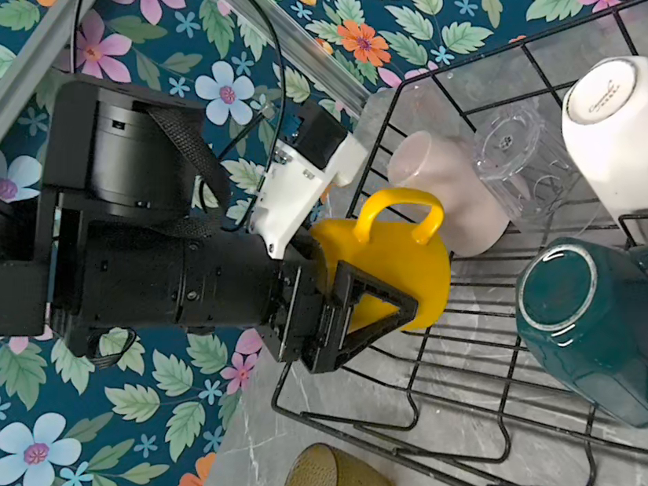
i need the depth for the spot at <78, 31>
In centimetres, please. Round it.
74 cm

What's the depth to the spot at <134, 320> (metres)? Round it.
0.31 m

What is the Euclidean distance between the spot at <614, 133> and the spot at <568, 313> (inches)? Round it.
4 in

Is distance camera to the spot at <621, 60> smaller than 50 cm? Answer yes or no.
Yes

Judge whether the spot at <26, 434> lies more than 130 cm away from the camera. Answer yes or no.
No

